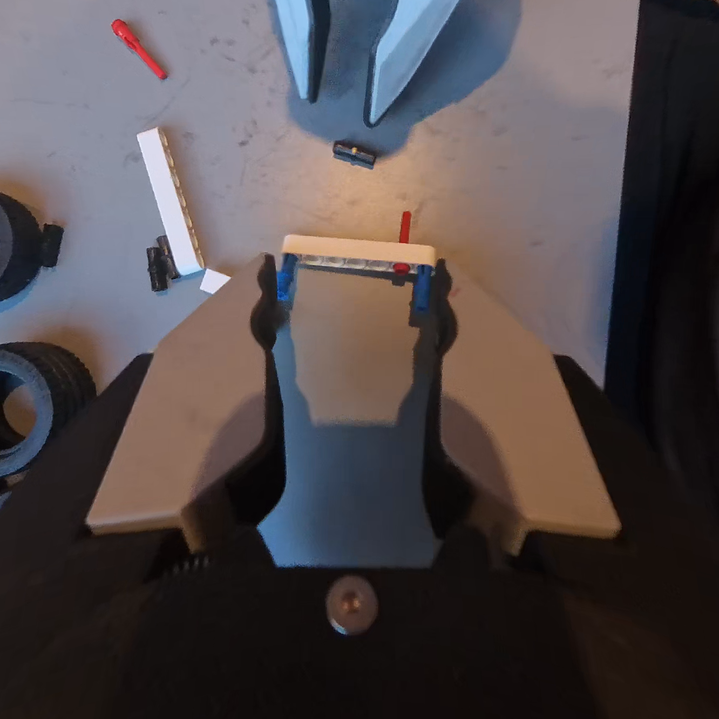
How far away from the viewer does point (x=476, y=49) sit?
(A) 3.8 inches
(B) 6.0 inches
(B)
How far away from the viewer does point (x=659, y=383) sit?
(A) 4.7 inches
(B) 9.9 inches
(B)
How far away from the viewer does point (x=619, y=150) sit?
(A) 6.1 inches
(B) 2.9 inches
(A)
